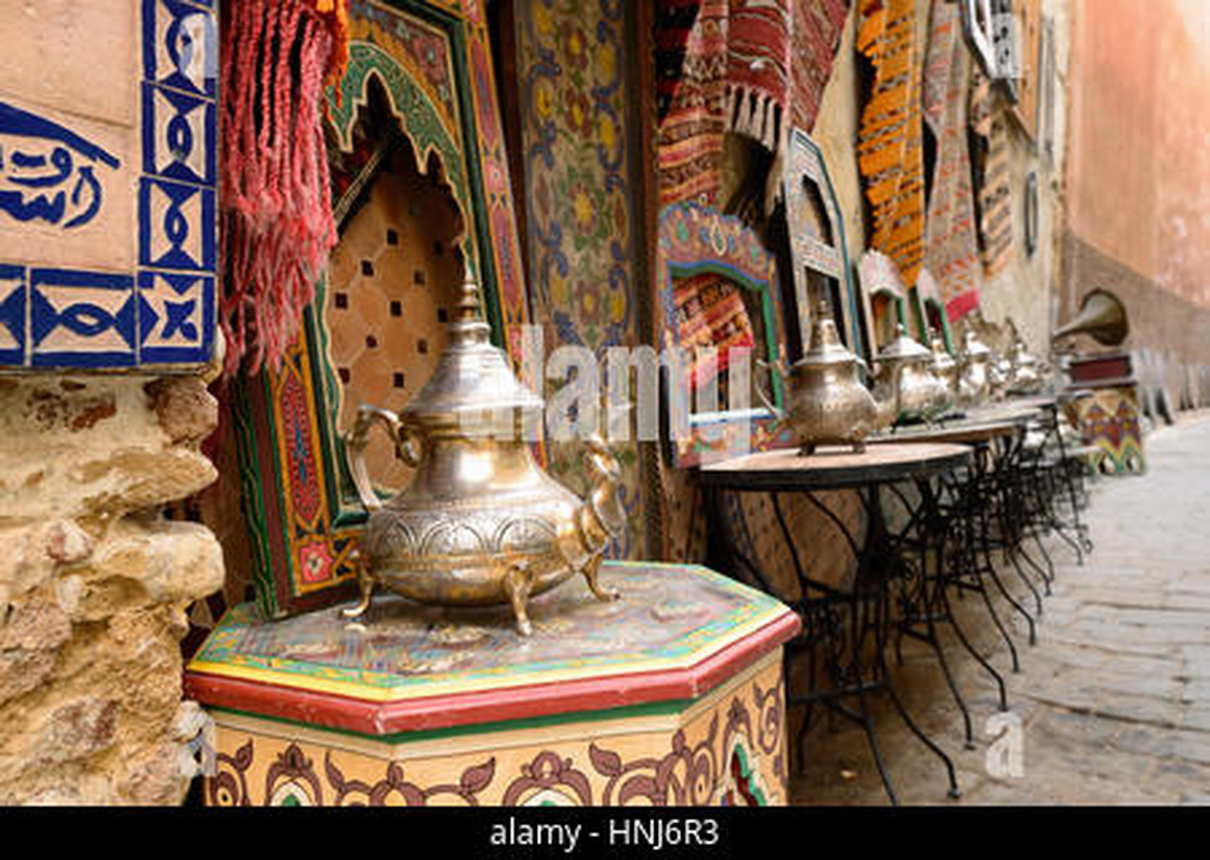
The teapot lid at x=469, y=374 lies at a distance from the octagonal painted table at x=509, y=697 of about 28.8 cm.
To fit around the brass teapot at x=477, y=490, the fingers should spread 20.2 cm.
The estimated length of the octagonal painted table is 41.2 cm.
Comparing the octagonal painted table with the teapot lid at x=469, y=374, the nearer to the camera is the octagonal painted table.
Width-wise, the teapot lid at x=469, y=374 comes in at 9.0 cm.
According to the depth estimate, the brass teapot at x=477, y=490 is 86.7 cm from the camera.
